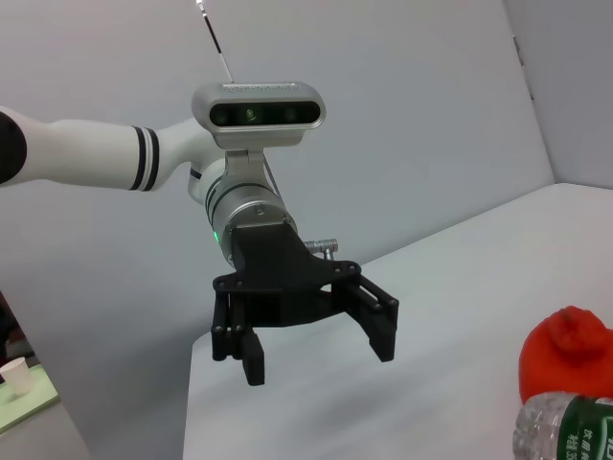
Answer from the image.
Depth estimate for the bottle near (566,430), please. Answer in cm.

About 30.2 centimeters

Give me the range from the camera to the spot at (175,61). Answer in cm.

About 77.5 centimeters

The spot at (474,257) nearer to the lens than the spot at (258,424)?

No

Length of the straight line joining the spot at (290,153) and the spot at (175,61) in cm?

About 19.7 centimeters

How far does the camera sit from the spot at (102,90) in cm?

About 76.2 centimeters

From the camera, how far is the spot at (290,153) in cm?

About 83.1 centimeters

